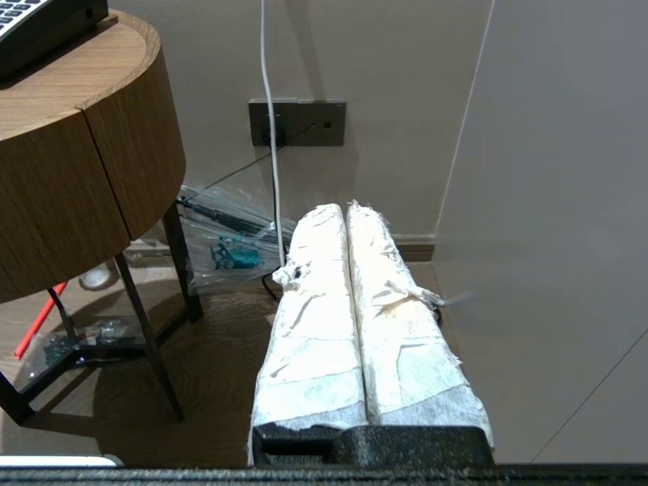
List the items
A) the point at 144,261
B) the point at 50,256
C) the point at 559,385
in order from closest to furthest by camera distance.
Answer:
the point at 50,256 < the point at 559,385 < the point at 144,261

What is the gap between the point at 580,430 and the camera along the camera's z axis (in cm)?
47.8

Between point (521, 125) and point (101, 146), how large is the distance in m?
0.515

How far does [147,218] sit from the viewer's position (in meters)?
0.468

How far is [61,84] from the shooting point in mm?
388

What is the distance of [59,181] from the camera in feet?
1.186

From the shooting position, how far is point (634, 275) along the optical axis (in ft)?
1.300

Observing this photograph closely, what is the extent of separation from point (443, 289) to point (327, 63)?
51.5 centimetres

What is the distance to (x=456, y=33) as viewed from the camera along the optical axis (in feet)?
2.268

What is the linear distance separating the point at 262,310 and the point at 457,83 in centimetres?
57.6

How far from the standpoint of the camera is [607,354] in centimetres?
43.3

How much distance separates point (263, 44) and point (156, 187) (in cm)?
34.6

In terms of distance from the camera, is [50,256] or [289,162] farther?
[289,162]

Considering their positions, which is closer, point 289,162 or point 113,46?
point 113,46

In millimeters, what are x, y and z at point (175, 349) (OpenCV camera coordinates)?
(-296, 212, 851)

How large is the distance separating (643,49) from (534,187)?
0.203 m

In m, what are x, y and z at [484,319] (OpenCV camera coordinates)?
(0.262, 0.126, 0.722)

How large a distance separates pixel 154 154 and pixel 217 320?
0.519 metres

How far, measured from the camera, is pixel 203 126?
785 mm

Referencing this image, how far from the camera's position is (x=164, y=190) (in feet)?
1.595

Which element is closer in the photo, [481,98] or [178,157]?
[178,157]

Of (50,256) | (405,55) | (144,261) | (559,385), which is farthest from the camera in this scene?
(144,261)

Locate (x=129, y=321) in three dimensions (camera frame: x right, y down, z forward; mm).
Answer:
(-410, 166, 893)
